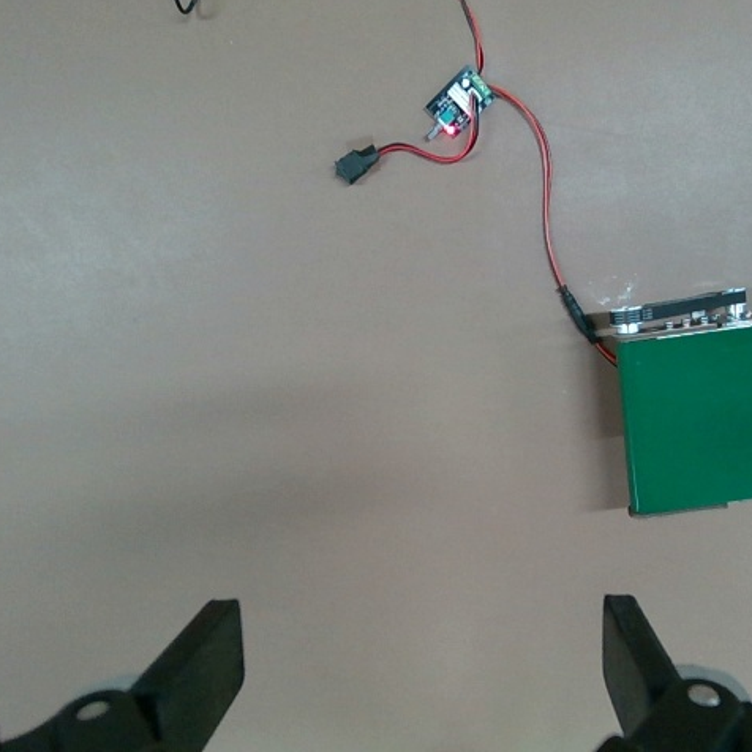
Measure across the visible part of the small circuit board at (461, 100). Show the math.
Actual size ≈ 6.4 cm
Edge pixels: (426, 136), (482, 80)
Size in the image = √((482 − 426)² + (136 − 80)²) = 79 px
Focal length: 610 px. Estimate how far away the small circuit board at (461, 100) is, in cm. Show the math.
Depth = focal length × actual size ÷ size in the image = 610 × 6.4 ÷ 79 = 49.4 cm
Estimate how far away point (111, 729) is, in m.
0.098
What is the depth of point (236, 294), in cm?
54.6
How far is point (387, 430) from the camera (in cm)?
57.2
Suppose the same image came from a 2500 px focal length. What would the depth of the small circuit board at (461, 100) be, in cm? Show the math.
Depth = focal length × actual size ÷ size in the image = 2500 × 6.4 ÷ 79 = 202.5 cm
